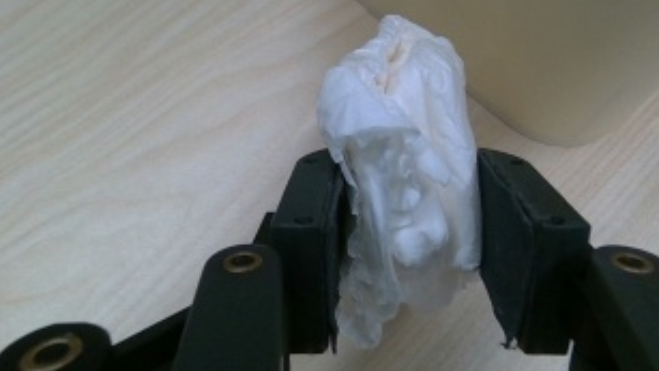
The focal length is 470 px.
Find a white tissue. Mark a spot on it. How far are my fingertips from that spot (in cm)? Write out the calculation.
Where the fingertips would meet: pixel (411, 196), depth ≈ 11.4 cm
White tissue: pixel (391, 101), depth ≈ 9.4 cm
Ahead = object depth - fingertip depth = 9.4 - 11.4 = -2.0 cm
Right of the fingertips ≈ -0.6 cm
Down from the fingertips ≈ -2.0 cm
Straight-line distance = √(ahead² + right² + down²) = √((-2.0)² + (-0.6)² + (-2.0)²) = 2.9 cm
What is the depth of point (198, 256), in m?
0.141
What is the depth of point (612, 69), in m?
0.115
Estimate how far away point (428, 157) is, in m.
0.092
